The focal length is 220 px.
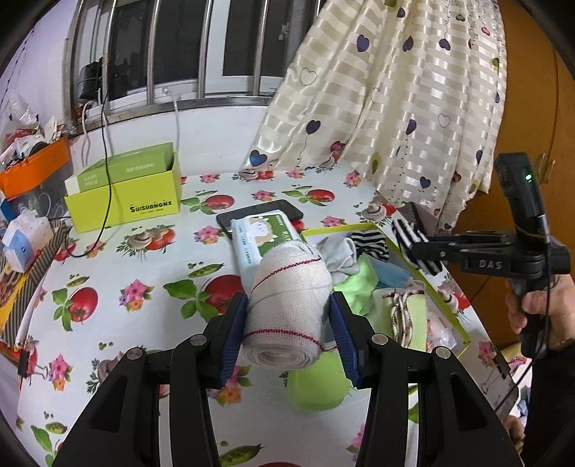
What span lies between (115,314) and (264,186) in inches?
17.24

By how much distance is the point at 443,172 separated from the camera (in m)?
0.653

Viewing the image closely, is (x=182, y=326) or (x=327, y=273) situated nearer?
(x=327, y=273)

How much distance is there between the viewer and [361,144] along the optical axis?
60.6cm

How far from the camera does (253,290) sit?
0.380ft

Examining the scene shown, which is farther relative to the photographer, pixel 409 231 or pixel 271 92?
pixel 271 92

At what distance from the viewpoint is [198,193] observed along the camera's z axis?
495mm

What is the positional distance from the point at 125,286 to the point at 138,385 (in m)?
0.291

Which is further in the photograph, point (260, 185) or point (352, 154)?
point (352, 154)

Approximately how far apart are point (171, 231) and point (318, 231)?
0.268 m

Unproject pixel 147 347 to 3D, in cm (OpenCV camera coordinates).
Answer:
(-16.5, 12.6, 20.3)

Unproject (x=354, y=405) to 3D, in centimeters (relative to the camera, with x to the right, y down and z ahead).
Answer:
(7.4, 17.5, 18.0)

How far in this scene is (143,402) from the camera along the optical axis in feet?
0.146

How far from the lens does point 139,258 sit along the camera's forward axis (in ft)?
1.016

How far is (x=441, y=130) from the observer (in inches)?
22.04

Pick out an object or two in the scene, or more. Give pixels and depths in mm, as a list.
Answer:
- yellow-green carton (126,194): 345 mm
- grey sock (340,253): 295 mm
- curtain (395,108): 506 mm
- yellow-green rimmed box (338,229): 376 mm

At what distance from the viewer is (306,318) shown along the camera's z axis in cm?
9.8

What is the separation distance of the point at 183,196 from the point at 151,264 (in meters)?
0.231
